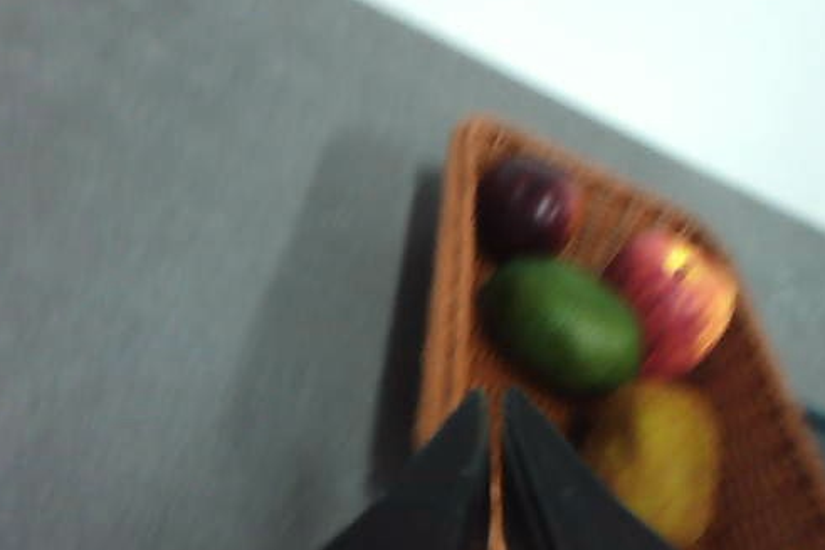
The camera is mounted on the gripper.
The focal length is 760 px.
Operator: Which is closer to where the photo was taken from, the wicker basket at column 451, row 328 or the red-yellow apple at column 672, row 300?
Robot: The wicker basket sits closer.
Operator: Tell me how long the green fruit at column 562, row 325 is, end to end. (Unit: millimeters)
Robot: I make the green fruit at column 562, row 325 about 83 mm.
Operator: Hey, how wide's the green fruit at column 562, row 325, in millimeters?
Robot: roughly 57 mm
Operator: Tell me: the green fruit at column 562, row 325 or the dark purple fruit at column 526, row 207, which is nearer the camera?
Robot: The green fruit is closer.
